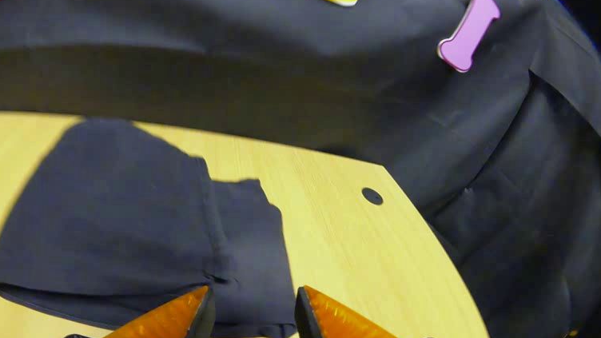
The spot at pixel (199,11) has a depth from the camera of two hundred seventy-six millimetres.
Depth-wise, of the wooden table at (386,266) and the spot at pixel (238,25), the nearer is the spot at pixel (238,25).
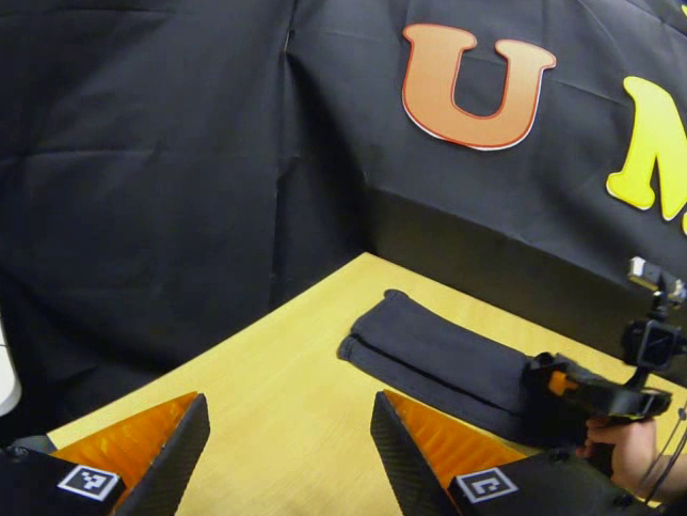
The yellow wooden table at (283,450) has a depth from the camera of three hundred sixty-seven millimetres.
Depth-wise, of the spot at pixel (351,467) and the spot at pixel (456,96), the nearer is the spot at pixel (351,467).
